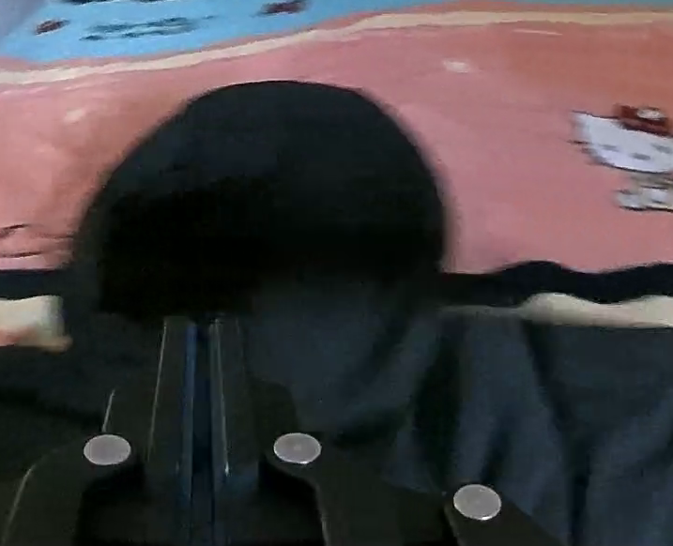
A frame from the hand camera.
Along the optical axis, what's the offset from the surface at (x=370, y=263) to the surface at (x=339, y=14)? A rough figure will do.
Along the depth axis, the surface at (x=339, y=14) lies beyond the surface at (x=370, y=263) by 457mm.
Has the jacket at (x=263, y=204) got more than 1000mm of space between it and the camera? Yes or no?
no
What distance is the surface at (x=98, y=209) from the camera at? A rough figure will do.
The photo places the surface at (x=98, y=209) at a depth of 425mm.
